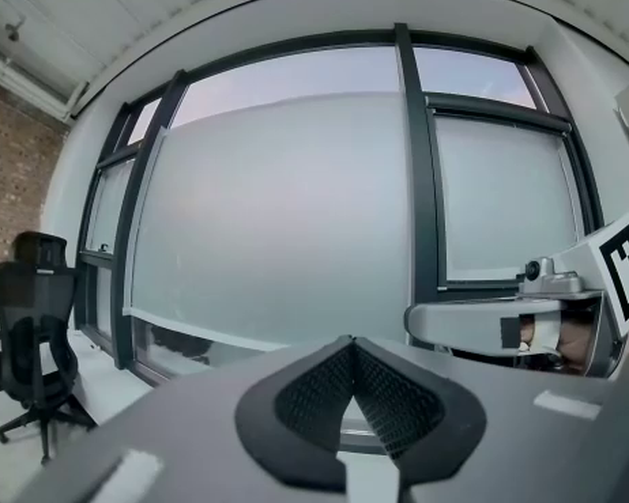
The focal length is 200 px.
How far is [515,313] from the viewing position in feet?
0.288

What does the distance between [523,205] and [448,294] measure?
1.741 ft

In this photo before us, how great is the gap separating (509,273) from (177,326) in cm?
157.5

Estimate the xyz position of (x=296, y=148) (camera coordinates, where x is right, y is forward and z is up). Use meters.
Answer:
(-0.096, 0.895, 0.476)

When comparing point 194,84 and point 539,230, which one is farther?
point 194,84

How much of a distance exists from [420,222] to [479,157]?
0.437 metres

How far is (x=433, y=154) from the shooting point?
64.7cm

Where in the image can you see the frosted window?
(283,208)

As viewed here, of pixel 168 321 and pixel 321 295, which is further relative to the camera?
pixel 168 321

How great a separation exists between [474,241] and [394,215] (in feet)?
1.096

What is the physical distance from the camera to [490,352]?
0.094 meters

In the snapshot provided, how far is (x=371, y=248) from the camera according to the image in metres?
0.763

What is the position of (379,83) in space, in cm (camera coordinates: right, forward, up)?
(30.0, 81.5, 85.7)

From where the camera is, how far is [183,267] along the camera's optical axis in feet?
3.360

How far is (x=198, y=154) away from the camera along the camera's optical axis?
1.084 meters

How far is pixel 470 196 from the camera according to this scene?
25.43 inches

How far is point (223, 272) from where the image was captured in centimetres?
94.2
